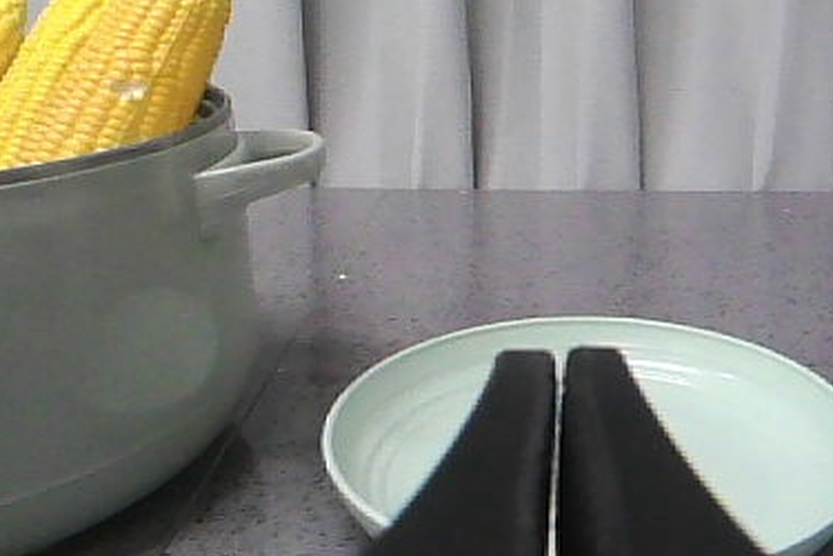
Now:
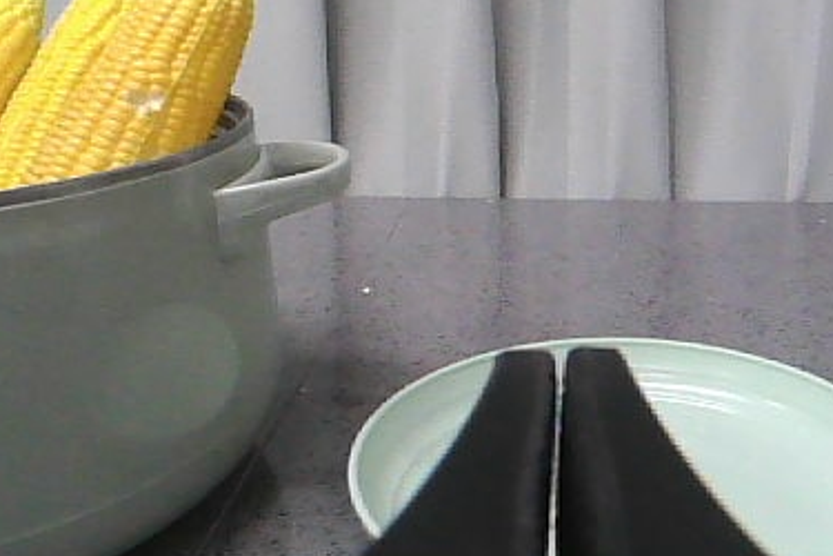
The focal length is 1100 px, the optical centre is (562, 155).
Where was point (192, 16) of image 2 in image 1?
[172, 9]
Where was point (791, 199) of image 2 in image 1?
[757, 188]
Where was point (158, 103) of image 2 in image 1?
[140, 91]
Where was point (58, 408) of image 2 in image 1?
[46, 377]
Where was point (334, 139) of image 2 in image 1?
[310, 128]
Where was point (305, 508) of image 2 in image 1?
[282, 477]
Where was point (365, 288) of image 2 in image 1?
[341, 274]
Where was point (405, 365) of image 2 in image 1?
[379, 346]
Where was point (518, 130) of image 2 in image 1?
[492, 122]
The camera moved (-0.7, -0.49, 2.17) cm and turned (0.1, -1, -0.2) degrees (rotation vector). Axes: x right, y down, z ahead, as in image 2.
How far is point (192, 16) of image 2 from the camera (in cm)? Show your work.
Match in image 1: (172, 9)
Lens distortion: small
Without the rotation = (172, 9) rotated by (-0.1, 1, 0.2) degrees = (194, 11)
Parallax in y = 11 − 16 = -5 px, too small to triangulate
Estimated depth ≈ 40.1 cm
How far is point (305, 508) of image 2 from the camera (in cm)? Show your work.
Match in image 1: (282, 477)
Lens distortion: small
Without the rotation = (282, 477) rotated by (-0.1, 1, 0.2) degrees = (301, 477)
Parallax in y = 477 − 508 = -31 px
Pixels from centre = 477 − 155 = 322 px
Depth = (focal length × move down − pixels from centre × move ahead) ÷ parallax = (1100 × (-0.49) − 322 × 2.17) ÷ (-31) = (-539 − 698.74) ÷ (-31) = -1237.74 ÷ (-31) = 39.9 cm
